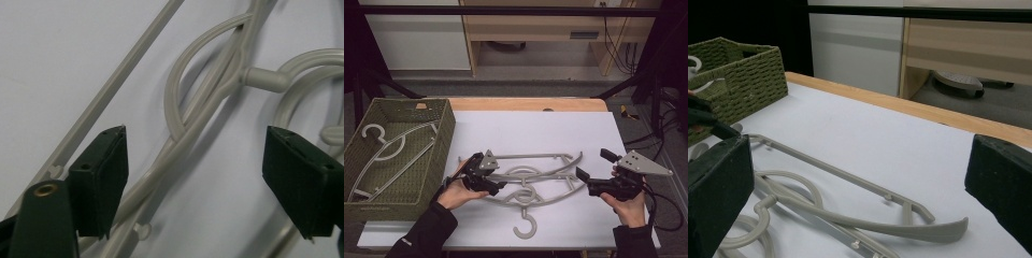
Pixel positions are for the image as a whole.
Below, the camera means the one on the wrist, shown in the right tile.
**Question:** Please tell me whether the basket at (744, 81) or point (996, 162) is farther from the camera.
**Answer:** The basket at (744, 81).

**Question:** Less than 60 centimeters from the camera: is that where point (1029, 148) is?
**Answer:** Yes.

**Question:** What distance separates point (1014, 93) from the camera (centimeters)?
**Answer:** 182.2 centimeters.

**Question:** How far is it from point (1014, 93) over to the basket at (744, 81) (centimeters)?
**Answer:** 193.4 centimeters.

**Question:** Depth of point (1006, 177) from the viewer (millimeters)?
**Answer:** 85 millimeters.

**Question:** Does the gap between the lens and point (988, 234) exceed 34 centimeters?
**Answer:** No.

